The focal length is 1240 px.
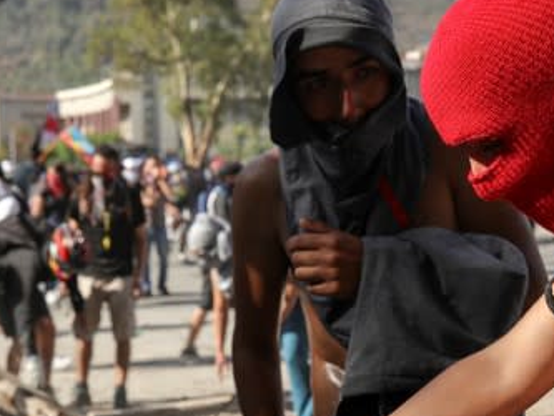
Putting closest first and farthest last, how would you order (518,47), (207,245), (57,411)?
(518,47)
(57,411)
(207,245)

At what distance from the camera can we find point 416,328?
8.87ft

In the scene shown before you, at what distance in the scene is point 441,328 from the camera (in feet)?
8.90

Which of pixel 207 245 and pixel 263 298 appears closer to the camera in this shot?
pixel 263 298

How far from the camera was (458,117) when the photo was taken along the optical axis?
6.06 ft

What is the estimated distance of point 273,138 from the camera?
292 cm

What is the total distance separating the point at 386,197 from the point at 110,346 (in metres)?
10.7

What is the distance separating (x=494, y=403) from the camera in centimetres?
231

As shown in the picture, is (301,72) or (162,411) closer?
(301,72)

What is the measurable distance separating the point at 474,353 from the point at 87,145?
47.9 feet

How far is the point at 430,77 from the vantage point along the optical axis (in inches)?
75.2

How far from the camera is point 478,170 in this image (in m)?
1.90

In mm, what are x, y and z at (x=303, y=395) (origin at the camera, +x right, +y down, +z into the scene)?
(181, 1267, 8355)

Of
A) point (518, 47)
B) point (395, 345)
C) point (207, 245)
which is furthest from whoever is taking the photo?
point (207, 245)

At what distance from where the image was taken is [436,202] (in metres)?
2.91

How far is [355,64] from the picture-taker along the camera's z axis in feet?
9.51

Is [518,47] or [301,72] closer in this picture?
[518,47]

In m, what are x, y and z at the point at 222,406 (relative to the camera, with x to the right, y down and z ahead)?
(-0.40, 1.43, 8.88)

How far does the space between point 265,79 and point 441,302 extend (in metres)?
59.6

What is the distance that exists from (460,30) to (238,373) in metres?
1.54

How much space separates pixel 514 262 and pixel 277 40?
2.46 feet

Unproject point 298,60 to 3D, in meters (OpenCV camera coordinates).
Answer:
(0.05, -0.34, 2.91)

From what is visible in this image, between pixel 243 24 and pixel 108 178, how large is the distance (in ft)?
160
